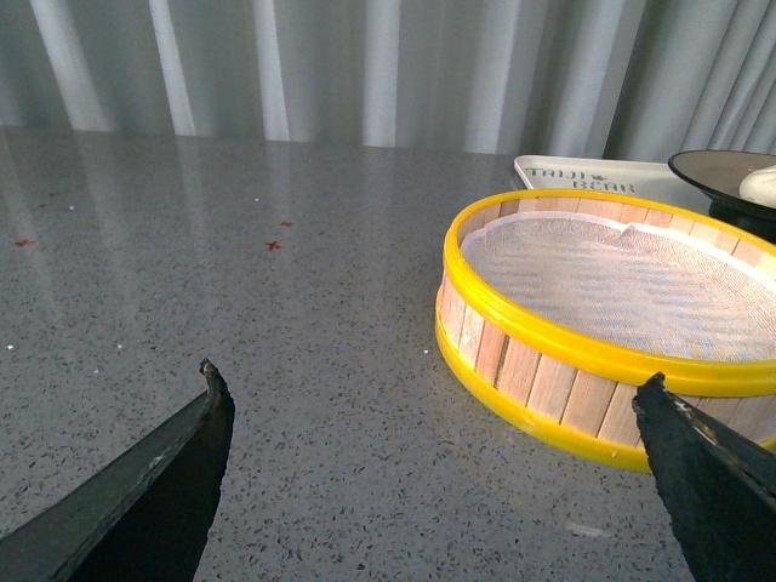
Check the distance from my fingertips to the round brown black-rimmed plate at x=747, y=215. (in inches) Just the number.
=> 17.1
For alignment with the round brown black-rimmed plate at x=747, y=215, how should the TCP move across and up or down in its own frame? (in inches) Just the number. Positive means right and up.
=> 11.7, -2.9
